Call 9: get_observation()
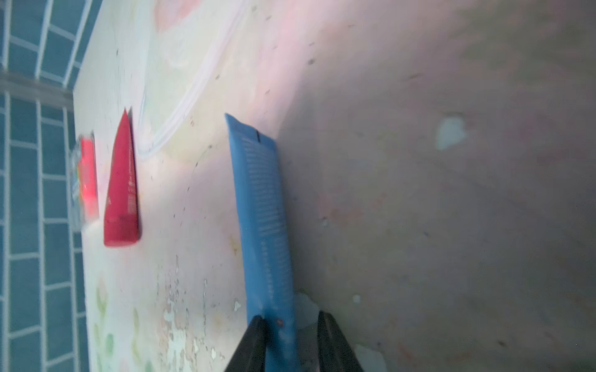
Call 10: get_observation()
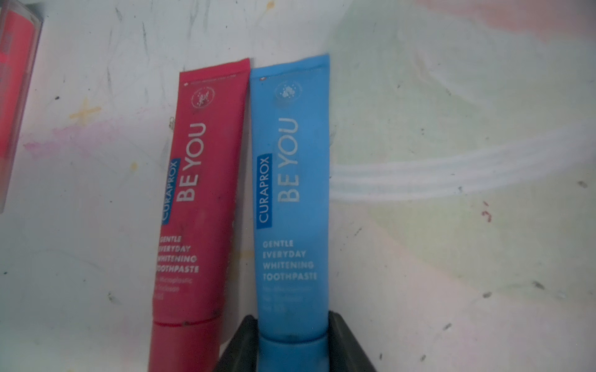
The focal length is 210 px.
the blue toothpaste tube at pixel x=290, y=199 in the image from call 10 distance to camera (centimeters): 9
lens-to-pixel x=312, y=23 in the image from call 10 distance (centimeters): 13
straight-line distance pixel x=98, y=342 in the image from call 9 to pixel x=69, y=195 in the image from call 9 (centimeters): 32
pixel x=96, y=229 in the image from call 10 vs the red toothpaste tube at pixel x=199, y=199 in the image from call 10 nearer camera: red toothpaste tube at pixel x=199, y=199 in the image from call 10
